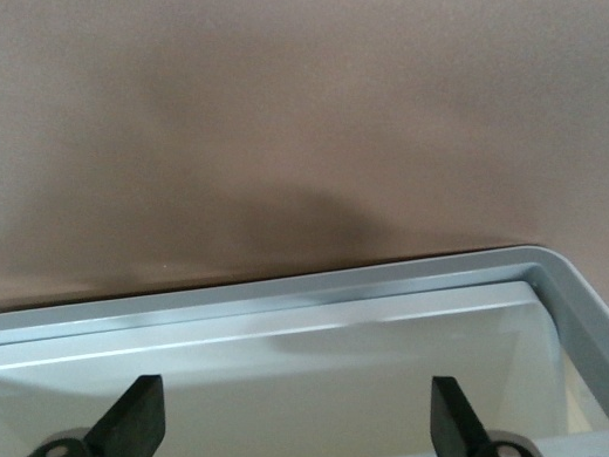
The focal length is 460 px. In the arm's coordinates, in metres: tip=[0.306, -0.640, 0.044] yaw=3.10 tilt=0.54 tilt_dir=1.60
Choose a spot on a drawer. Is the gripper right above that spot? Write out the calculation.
Drawer: pixel (299, 295)
Going straight down, the gripper lands at: (297, 340)
Error right in the image ~ 0.002 m
Error up in the image ~ 0.014 m
Image right, in the arm's axes = (cos(yaw), sin(yaw)) = (cos(3.10), sin(3.10)) = (-0.999, 0.042)
Image up, in the arm's axes = (-sin(yaw), cos(yaw)) = (-0.042, -0.999)
Move = error right * image right + error up * image up = 0.002 * (-0.999, 0.042) + 0.014 * (-0.042, -0.999) = (-0.003, -0.014) m
New position = tip + move = (0.306, -0.640) + (-0.003, -0.014) = (0.303, -0.654) m
Length of the move = sqrt((-0.003)**2 + (-0.014)**2) = 0.014 m
Lined up (within 0.02 m)? 0.014 < 0.02, so yes
